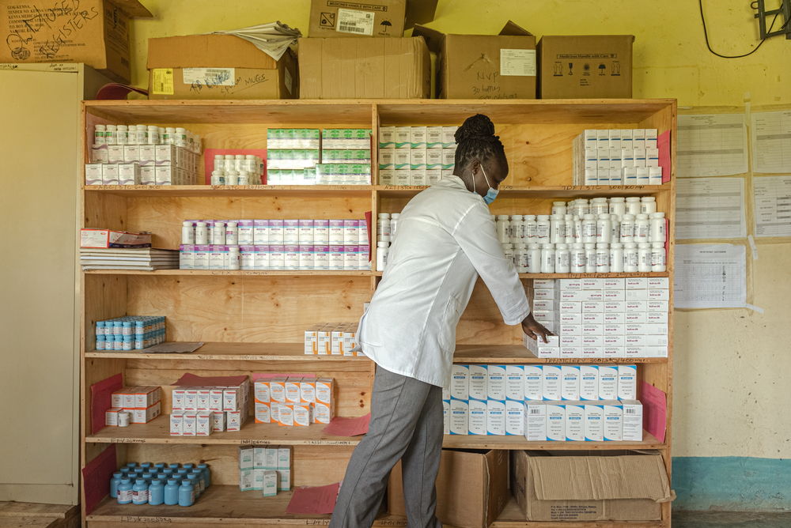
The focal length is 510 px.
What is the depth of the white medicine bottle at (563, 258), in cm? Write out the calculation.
Edges: (562, 243), (562, 273)
Real span ≈ 14.3 cm
Span in the image = 273 - 243 = 30 px
Depth = focal length × real span / span in the image = 510 × 14.3 / 30 = 243.1 cm
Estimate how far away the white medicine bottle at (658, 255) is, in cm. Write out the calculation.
Edges: (658, 242), (658, 271)
Real span ≈ 14.1 cm
Span in the image = 271 - 242 = 29 px
Depth = focal length × real span / span in the image = 510 × 14.1 / 29 = 248.0 cm
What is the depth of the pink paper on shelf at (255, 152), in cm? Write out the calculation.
Edges: (203, 163), (266, 163)
Real span ≈ 35.4 cm
Span in the image = 266 - 203 = 63 px
Depth = focal length × real span / span in the image = 510 × 35.4 / 63 = 286.6 cm
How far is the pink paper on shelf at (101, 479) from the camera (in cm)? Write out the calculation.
Edges: (108, 446), (88, 515)
Real span ≈ 36.8 cm
Span in the image = √((108 - 88)² + (515 - 446)²) = 72 px
Depth = focal length × real span / span in the image = 510 × 36.8 / 72 = 260.7 cm
